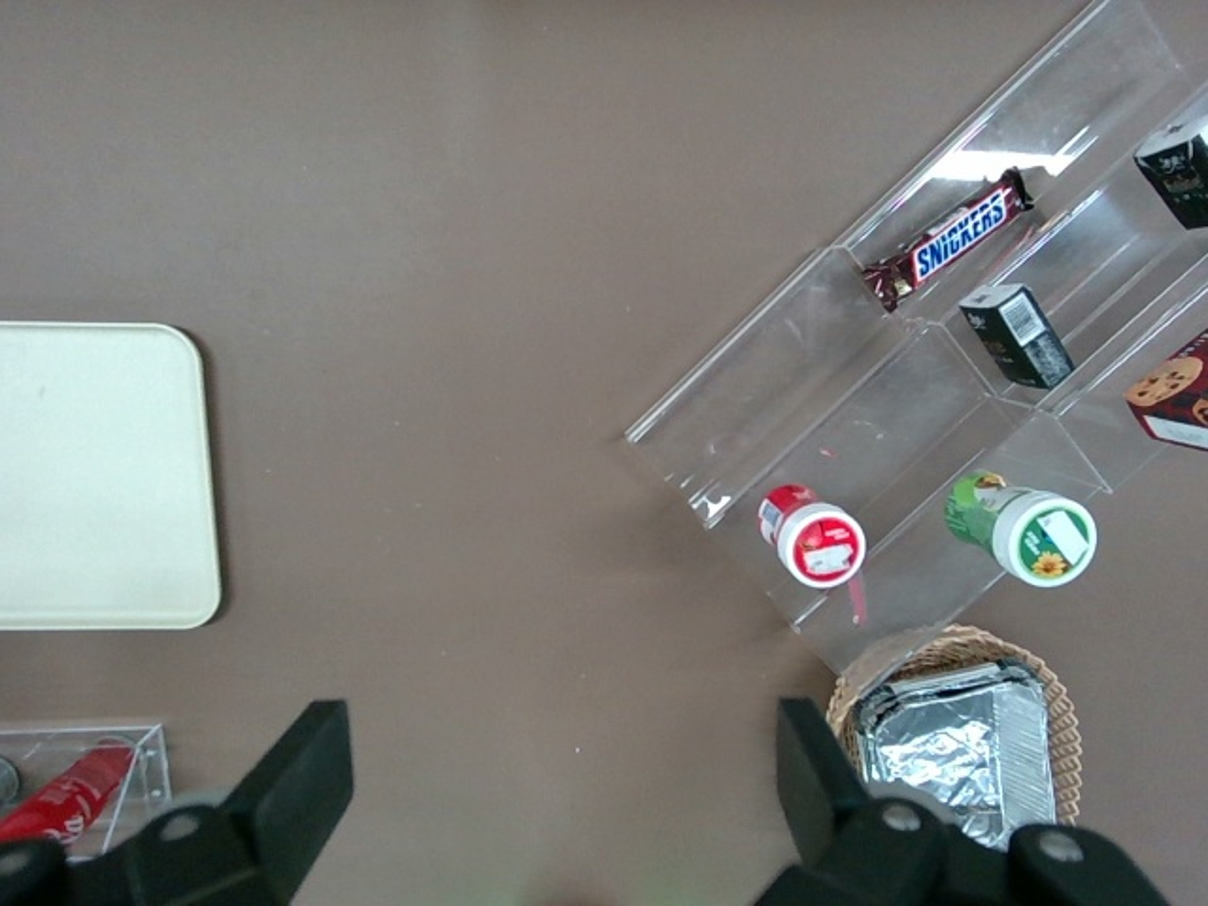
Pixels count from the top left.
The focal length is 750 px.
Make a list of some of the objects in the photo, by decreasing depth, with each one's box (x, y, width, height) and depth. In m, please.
- clear plastic organizer: [627, 0, 581, 685]; 0.618 m
- clear plastic bin: [798, 413, 306, 276]; 0.613 m
- clear plastic bin: [627, 249, 283, 278]; 0.612 m
- silver foil package: [855, 659, 200, 190]; 0.598 m
- snickers candy bar: [863, 168, 169, 143]; 0.545 m
- small black box: [961, 283, 113, 106]; 0.474 m
- red white canister: [759, 485, 107, 104]; 0.438 m
- green white canister: [946, 472, 151, 115]; 0.418 m

